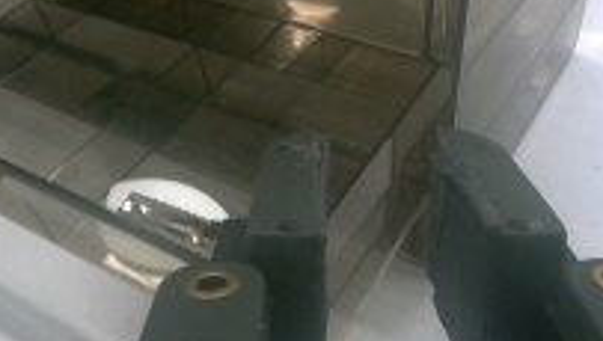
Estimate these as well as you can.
Pixel (96, 318) or pixel (586, 318), farther from camera? Tell me briefly. Of the two, pixel (96, 318) and pixel (586, 318), the farther is pixel (96, 318).
How much distance separates the camera from pixel (548, 93), in cm? Tell me briefly. The camera is separated from pixel (548, 93) by 24.0 cm.
Tell me: pixel (123, 265) or pixel (75, 286), which is nearer the camera? Tell me briefly. Between pixel (123, 265) and pixel (75, 286), the one more in the foreground is pixel (123, 265).
I'm wondering how far pixel (123, 265) is from pixel (96, 318). Give it in cm. Tell me briefly. The distance of pixel (96, 318) from pixel (123, 265) is about 5.7 cm.
How far off is pixel (40, 280) from whoever took this picture, in cm? Tell me briefly. The z-distance from the camera to pixel (40, 280) is 20.3 cm.
How far from the camera would you say pixel (57, 63) is, in cm? Tell me briefly. Pixel (57, 63) appears at a camera distance of 24.2 cm.
I want to know how far pixel (586, 318) is from pixel (75, 286). Give it in cm. Tell me briefly. From pixel (586, 318) to pixel (75, 286) it is 16.8 cm.
